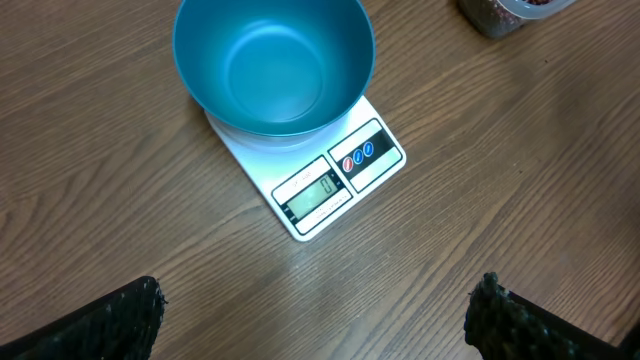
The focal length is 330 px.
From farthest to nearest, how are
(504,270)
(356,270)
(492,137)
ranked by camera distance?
1. (492,137)
2. (504,270)
3. (356,270)

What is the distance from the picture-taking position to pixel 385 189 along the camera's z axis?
36.1 centimetres

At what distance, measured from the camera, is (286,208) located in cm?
32.3

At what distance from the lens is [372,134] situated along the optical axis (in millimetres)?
350

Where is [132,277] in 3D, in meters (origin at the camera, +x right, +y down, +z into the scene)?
(-0.180, 0.092, 0.308)

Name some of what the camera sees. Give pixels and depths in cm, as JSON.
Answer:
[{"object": "white scale", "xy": [325, 180], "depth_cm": 33.4}, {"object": "blue bowl", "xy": [272, 61], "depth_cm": 32.6}]

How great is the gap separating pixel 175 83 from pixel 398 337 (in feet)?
1.174

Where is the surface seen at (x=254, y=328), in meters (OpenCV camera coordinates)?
(-0.065, 0.143, 0.314)

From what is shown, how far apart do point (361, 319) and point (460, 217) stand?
15.8 cm

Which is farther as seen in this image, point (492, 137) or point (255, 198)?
point (492, 137)

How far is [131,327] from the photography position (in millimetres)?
81

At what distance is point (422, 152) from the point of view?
376 mm

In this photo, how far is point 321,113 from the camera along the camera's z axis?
31.4 centimetres

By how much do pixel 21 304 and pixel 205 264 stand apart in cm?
16.2

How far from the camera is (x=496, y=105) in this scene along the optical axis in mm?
403

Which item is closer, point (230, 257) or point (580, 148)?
point (230, 257)

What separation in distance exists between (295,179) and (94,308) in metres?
0.260

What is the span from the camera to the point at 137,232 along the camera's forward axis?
0.317 meters
